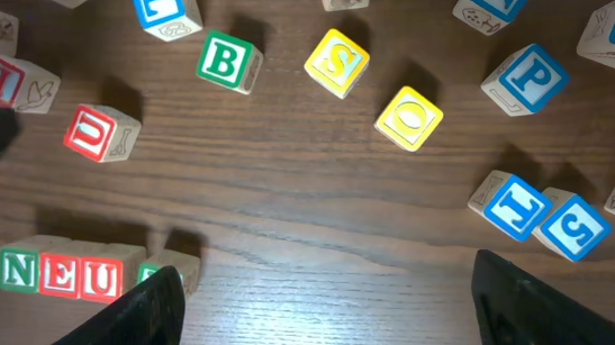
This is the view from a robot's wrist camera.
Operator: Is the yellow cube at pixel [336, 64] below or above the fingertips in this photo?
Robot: Above
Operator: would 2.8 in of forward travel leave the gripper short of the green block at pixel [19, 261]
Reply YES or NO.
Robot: YES
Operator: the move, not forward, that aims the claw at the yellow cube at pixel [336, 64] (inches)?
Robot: 0.4 in to the right / 1.2 in up
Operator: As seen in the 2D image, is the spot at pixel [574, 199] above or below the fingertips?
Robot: Above
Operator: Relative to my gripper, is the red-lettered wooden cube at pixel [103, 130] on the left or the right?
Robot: Left
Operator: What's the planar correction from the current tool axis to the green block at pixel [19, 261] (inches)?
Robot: 8.0 in to the left / 3.8 in down
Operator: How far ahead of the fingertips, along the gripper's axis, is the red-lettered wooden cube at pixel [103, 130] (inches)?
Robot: 5.9 in
